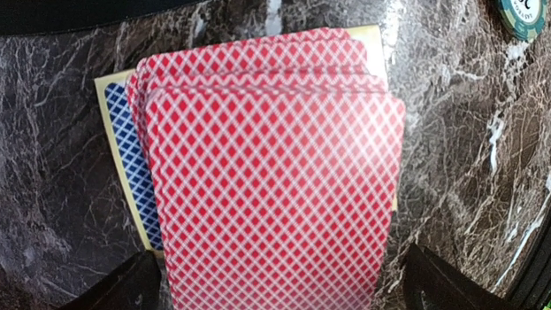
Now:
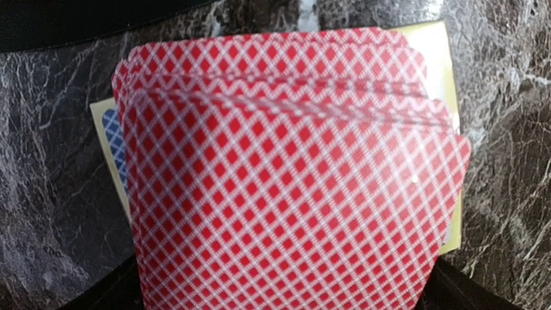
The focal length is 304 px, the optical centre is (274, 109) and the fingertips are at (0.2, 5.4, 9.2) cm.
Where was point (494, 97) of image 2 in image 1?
[427, 88]
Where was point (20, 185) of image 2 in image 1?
[9, 161]
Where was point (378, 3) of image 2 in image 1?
[329, 10]
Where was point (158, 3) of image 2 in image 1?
[153, 1]
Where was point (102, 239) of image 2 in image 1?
[86, 209]
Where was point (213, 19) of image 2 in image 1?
[197, 16]
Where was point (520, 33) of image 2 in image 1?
[451, 36]
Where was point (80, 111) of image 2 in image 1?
[76, 90]
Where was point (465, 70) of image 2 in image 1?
[401, 65]
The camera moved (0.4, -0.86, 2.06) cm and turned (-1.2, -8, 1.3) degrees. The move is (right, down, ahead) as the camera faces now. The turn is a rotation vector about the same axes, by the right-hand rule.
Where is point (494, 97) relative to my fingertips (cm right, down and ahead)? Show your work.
In image 1: (427, 88)
Lens distortion: noticeable, but triangulation still works here
Without the rotation = (427, 88) rotated by (1.2, 8, -1.3) degrees = (484, 75)
Parallax in y = 75 - 97 = -22 px
Pixels from centre = 75 - 109 = -34 px
Depth = (focal length * move down - pixels from centre * move ahead) / parallax = (304 * (-0.86) - (-34) * 2.06) / (-22) = (-261.44 - (-70.04)) / (-22) = -191.4 / (-22) = 8.7 cm
Right of the camera ≈ 7.7 cm
Down from the camera ≈ -0.4 cm
From the fingertips = (right, down, depth) - fingertips = (7.7, -0.4, 8.7) - (0.2, 5.4, 9.2) = (7.5, -5.8, -0.5) cm
Would closing now pinch that exact spot? no
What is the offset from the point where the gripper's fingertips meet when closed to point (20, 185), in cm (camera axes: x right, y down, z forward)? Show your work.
In image 1: (9, 161)
Lens distortion: noticeable, but triangulation still works here
Without the rotation = (9, 161) rotated by (1.2, 8, -1.3) degrees = (78, 155)
Parallax in x = 78 - 20 = 58 px
Pixels from centre = 78 - 274 = -196 px
Depth = (focal length * move right - pixels from centre * move ahead) / parallax = (304 * 0.4 - (-196) * 2.06) / 58 = (121.6 - (-403.76)) / 58 = 525.36 / 58 = 9.1 cm
Right of the camera ≈ -10.3 cm
Down from the camera ≈ 3.1 cm
From the fingertips = (right, down, depth) - fingertips = (-10.3, 3.1, 9.1) - (0.2, 5.4, 9.2) = (-10.5, -2.3, -0.1) cm
Would closing now pinch that exact spot? no
